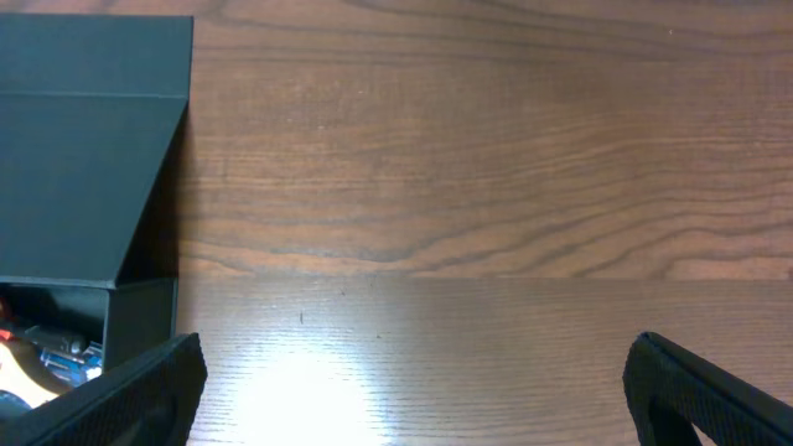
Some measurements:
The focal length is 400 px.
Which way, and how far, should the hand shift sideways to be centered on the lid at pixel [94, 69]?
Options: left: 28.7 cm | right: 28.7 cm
left: 28.7 cm
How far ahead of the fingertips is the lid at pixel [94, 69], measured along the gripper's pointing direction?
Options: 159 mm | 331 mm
331 mm
